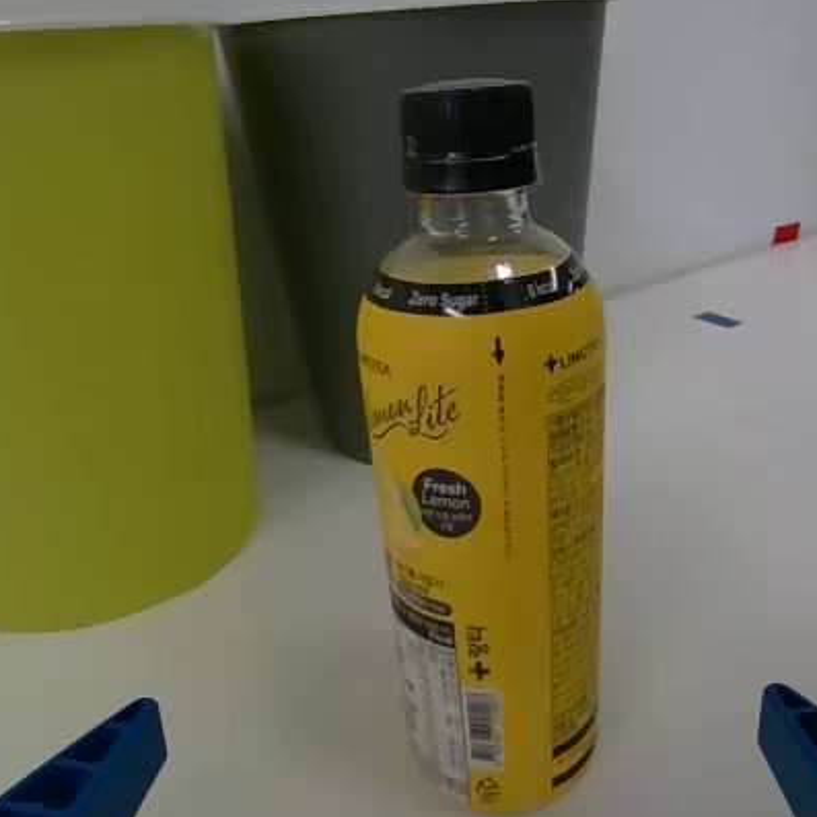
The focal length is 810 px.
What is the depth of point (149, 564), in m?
0.350
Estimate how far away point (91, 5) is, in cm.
41.0
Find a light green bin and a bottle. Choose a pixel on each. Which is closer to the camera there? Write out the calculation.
Light green bin: pixel (101, 315), depth ≈ 29.3 cm
Bottle: pixel (488, 484), depth ≈ 19.3 cm
Compare the depths: 19.3 < 29.3
Closer to the camera: bottle
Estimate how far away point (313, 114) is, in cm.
36.0
